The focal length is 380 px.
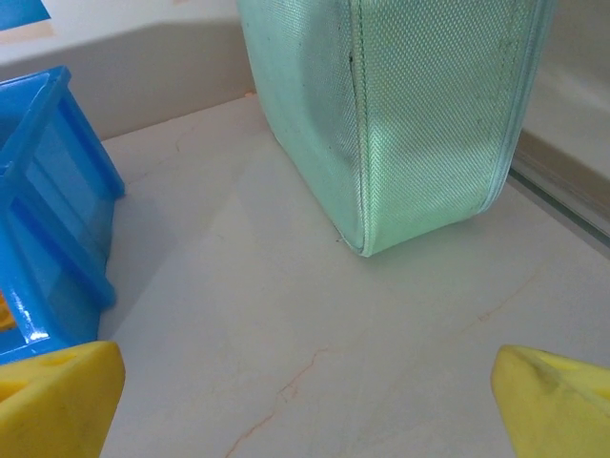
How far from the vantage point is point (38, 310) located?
0.18 metres

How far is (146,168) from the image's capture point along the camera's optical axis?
1.288ft

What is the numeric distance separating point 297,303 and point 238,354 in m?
0.05

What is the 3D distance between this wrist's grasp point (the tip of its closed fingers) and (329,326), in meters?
0.13

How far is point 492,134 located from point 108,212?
30.6 cm

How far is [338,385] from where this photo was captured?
0.19m

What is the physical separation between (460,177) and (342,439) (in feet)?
0.49

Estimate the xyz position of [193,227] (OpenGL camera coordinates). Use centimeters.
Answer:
(-9.0, 0.1, -30.8)

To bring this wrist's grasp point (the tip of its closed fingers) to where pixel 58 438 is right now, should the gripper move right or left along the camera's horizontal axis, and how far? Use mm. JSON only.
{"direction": "left", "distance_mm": 49}

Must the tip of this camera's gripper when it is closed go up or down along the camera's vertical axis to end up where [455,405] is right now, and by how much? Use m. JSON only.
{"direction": "down", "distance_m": 0.051}

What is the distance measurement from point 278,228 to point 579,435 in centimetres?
23.6

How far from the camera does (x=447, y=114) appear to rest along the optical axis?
0.18m

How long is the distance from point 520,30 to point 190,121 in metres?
0.38

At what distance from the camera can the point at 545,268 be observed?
8.85 inches

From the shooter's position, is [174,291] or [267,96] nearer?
[174,291]

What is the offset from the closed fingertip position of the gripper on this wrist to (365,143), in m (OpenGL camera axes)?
(0.028, 0.073, -0.080)

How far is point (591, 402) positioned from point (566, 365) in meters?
0.02

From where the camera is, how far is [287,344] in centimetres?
21.7

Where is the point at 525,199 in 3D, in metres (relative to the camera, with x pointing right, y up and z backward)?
(0.159, 0.021, -0.266)

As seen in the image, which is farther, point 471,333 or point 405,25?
point 471,333

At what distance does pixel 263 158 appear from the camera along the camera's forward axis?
1.198 feet

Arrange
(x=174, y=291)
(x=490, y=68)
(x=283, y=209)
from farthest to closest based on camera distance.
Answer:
(x=283, y=209), (x=174, y=291), (x=490, y=68)

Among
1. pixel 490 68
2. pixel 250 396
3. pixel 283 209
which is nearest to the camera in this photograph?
pixel 490 68

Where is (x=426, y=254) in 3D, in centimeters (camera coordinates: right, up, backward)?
(8.2, -1.7, -24.7)

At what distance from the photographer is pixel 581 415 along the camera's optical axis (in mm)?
66

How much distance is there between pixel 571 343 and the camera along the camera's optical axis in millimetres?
190

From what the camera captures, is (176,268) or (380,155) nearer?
(380,155)
